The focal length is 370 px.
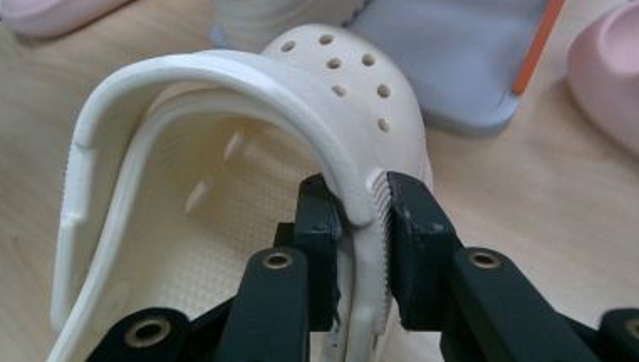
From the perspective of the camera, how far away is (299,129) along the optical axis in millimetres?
86

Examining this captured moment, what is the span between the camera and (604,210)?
0.184 meters

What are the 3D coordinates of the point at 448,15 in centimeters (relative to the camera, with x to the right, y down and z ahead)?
(9.6, -12.2, 26.6)

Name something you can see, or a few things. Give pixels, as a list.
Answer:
- cream clog [225, 151]

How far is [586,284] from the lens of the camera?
6.61 inches

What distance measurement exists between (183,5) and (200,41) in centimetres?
6.4

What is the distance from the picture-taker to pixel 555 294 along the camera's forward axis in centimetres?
16.8

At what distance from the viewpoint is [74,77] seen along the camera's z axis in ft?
1.058

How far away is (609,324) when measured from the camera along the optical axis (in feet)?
0.183

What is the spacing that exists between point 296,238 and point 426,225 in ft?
0.092

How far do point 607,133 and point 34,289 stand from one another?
13.54 inches

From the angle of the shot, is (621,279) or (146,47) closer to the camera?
(621,279)

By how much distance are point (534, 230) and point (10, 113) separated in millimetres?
401

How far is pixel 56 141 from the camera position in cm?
28.4

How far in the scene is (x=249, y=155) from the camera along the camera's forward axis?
0.585ft

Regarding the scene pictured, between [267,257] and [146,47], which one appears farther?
[146,47]

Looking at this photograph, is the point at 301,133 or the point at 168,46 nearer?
the point at 301,133

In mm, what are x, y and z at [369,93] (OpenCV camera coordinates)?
(19, -33, 137)
